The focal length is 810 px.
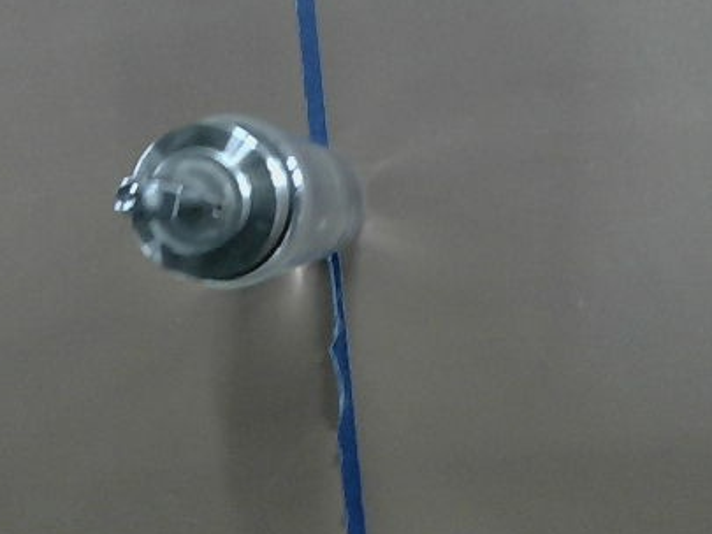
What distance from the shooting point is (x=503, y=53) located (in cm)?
40.1

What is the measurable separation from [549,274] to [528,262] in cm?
1.2

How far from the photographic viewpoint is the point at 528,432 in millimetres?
418

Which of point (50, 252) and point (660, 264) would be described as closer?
point (660, 264)

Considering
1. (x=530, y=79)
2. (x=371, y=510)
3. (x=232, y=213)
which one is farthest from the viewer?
(x=371, y=510)

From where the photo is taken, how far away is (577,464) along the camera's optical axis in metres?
0.417

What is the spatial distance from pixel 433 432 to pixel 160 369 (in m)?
0.147

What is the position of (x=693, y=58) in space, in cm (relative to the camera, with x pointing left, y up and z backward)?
(-16.1, 10.0, -39.2)

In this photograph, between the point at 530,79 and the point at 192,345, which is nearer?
the point at 530,79

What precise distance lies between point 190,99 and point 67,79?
0.232 feet

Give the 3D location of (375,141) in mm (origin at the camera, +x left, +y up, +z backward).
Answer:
(-10, 64, -413)

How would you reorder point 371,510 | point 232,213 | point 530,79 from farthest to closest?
point 371,510 → point 530,79 → point 232,213

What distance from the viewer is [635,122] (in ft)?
1.305

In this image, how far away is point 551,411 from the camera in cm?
41.6

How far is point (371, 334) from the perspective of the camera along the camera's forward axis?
423mm

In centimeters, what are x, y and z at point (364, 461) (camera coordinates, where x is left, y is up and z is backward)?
(-0.4, -10.0, -42.9)

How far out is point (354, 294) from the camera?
42.2cm

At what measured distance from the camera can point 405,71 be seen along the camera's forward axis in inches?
16.05

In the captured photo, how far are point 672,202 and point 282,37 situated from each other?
21.0 cm

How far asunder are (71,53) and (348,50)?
15.2 centimetres

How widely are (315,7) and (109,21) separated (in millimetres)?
112

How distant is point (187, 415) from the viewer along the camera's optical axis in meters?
0.439
